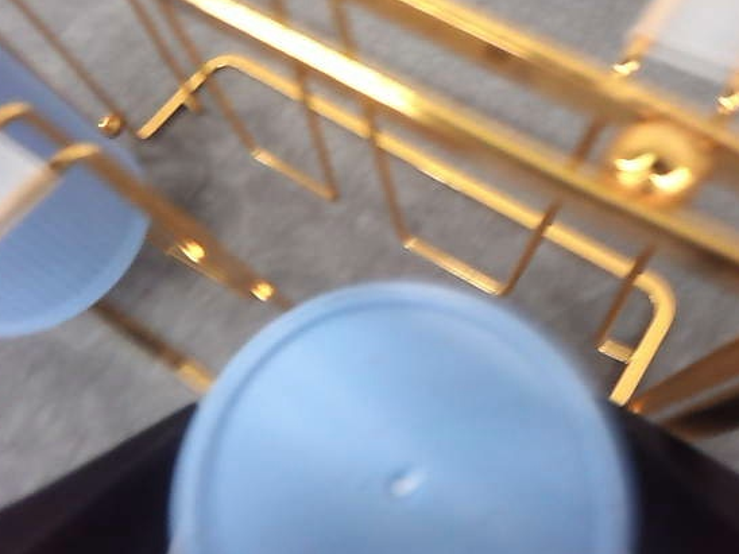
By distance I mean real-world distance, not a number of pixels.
How distant is point (260, 345) from point (608, 413)?

6.6 cm.

What is the distance between the camera and point (126, 545)?

9.6 cm.

Find how much deeper point (595, 8) is than point (422, 109) in this image.

17.0 cm.

Point (600, 494) — depth?

8.4 cm.

From the camera, how far is point (309, 69)?

11.0 cm.

How far from the camera would you say point (260, 345) is?

9.9 cm.

Point (422, 109) is how far from point (126, 545)?

8.2 cm.

dist point (600, 494) to point (595, 8)?

24.8 cm.

